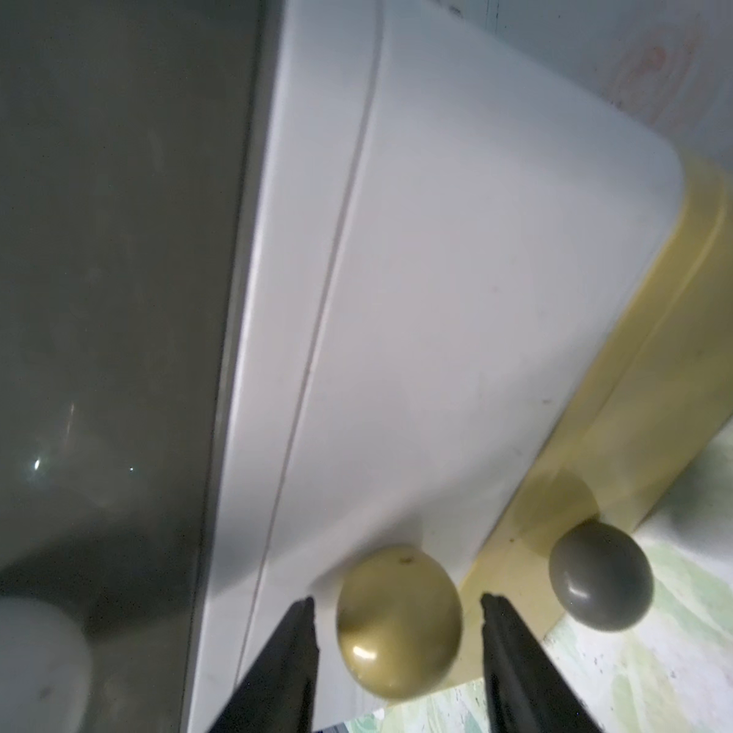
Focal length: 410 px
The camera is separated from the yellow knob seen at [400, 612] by 8.3 cm.
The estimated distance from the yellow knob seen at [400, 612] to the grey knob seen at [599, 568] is 6.8 cm.
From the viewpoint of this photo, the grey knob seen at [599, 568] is 11.8 cm away.
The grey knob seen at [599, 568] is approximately 2.8 cm in width.
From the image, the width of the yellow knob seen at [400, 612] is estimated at 2.7 cm.
